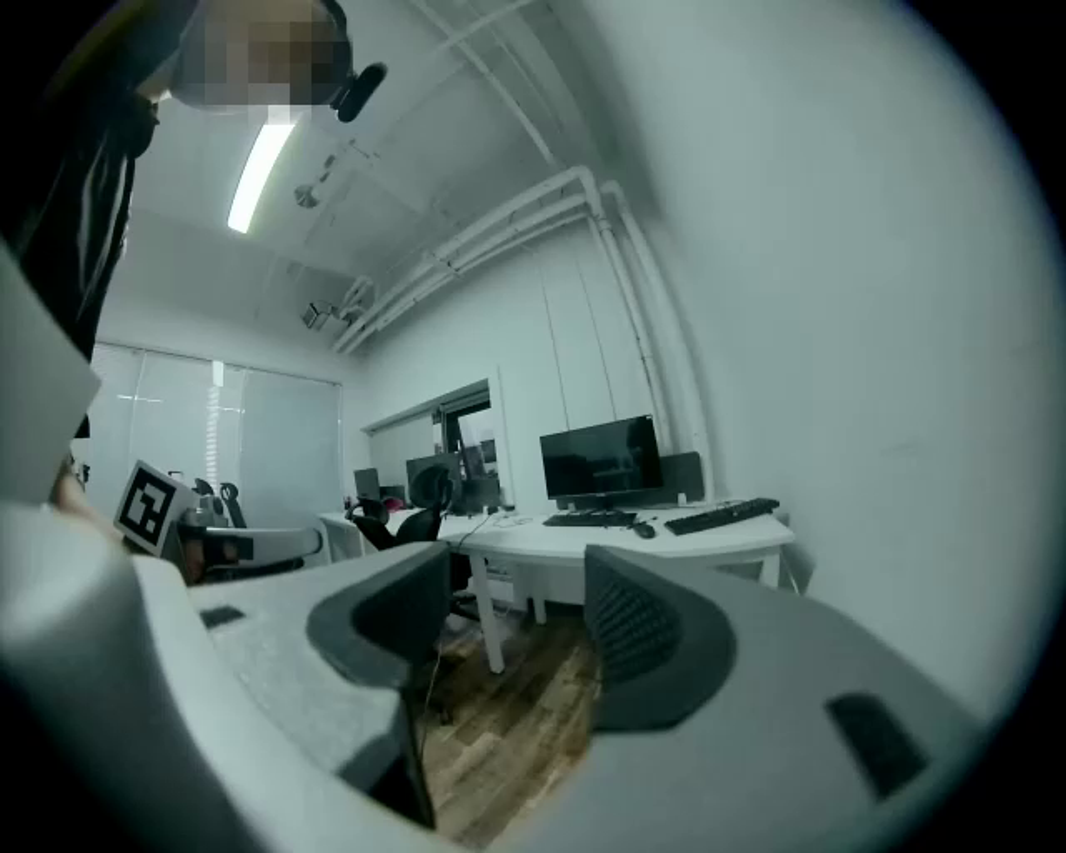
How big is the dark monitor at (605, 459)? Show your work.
Actual size ~ 59.7 cm
Opposite edges: (545, 469), (657, 451)
Apparent size = sqrt((657 - 545)**2 + (469 - 451)**2) = 113 px
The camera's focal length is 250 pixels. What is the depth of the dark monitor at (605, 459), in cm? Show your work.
Depth = focal length * actual size / apparent size = 250 * 59.7 / 113 = 132.1 cm
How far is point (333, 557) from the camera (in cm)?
228.1
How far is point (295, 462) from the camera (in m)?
2.235
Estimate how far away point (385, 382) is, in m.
2.709
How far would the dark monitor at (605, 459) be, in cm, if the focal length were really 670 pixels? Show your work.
Depth = focal length * actual size / apparent size = 670 * 59.7 / 113 = 354.0 cm
